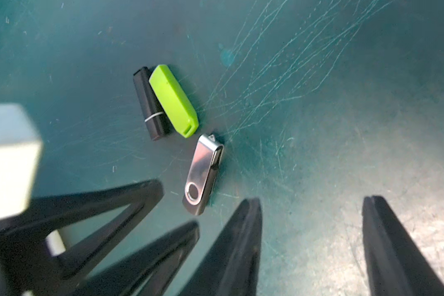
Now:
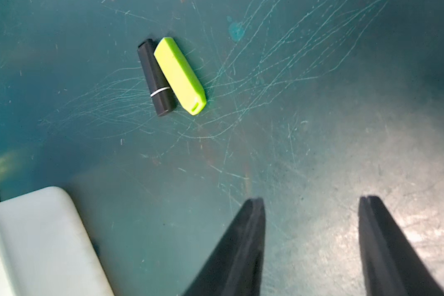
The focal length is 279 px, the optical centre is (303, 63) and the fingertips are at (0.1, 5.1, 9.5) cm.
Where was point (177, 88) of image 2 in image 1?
[171, 112]
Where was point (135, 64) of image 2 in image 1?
[130, 92]
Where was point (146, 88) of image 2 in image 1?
[140, 114]
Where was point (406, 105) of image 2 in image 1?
[379, 118]
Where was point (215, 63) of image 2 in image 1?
[207, 87]
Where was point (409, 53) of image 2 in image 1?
[380, 72]
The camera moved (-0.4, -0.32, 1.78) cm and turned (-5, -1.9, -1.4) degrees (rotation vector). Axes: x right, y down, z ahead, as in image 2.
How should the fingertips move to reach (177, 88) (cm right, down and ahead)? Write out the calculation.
In image 1: (171, 112)
Lens distortion: small
With the camera's turn undone = (171, 112) rotated by (5, 1.9, 1.4) degrees = (183, 84)
Disparity in x = 183 - 177 = 6 px, too small to triangulate
Estimated depth: about 20.8 cm
Right of the camera: about -9.4 cm
Down from the camera: about 1.7 cm
Offset = (right, down, depth) - fingertips = (-9.4, 1.7, 20.8) - (0.1, 5.1, 9.5) = (-9.5, -3.4, 11.3) cm
Would closing now pinch that exact spot? no
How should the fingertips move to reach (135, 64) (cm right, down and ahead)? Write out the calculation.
In image 1: (130, 92)
Lens distortion: small
With the camera's turn undone = (130, 92) rotated by (5, 1.9, 1.4) degrees = (143, 63)
Disparity in x = 143 - 135 = 8 px, too small to triangulate
Estimated depth: about 24.5 cm
Right of the camera = (x - centre x) * depth / focal length = (135 - 303) * 24.5 / 279 = -14.8 cm
Down from the camera = (y - centre y) * depth / focal length = (64 - 63) * 24.5 / 279 = 0.1 cm
Offset = (right, down, depth) - fingertips = (-14.8, 0.1, 24.5) - (0.1, 5.1, 9.5) = (-14.9, -5.0, 15.0) cm
Would closing now pinch that exact spot? no
